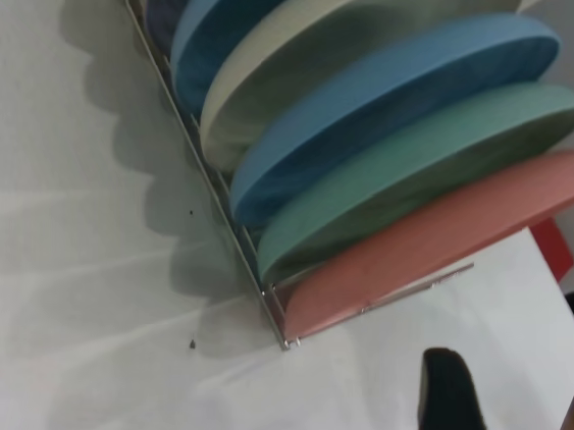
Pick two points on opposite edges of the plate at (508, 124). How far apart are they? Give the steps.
Physical span ≈ 15.4 cm
Opposite edges: (259, 246), (571, 92)
Apparent span = √((571 − 259)² + (246 − 92)²) = 348 px
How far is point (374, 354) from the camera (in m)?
0.426
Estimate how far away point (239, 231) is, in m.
0.359
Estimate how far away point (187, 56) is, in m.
0.298
